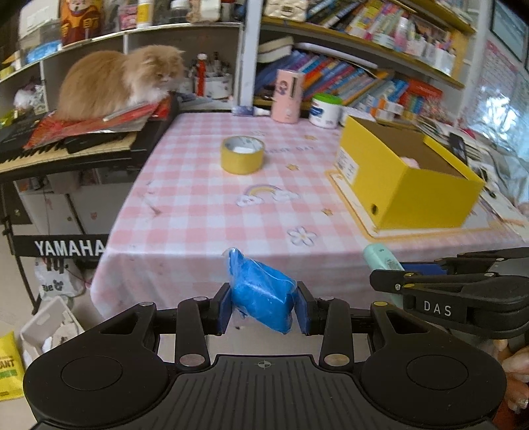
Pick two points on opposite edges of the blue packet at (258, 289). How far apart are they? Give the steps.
Physical size: about 3.1 cm
Endpoints: (245, 315), (270, 267)
Apparent size = sqrt((270 - 245)^2 + (315 - 267)^2) = 54 px
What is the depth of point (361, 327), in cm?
8.8
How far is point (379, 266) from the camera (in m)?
0.193
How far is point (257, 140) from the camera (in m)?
0.468
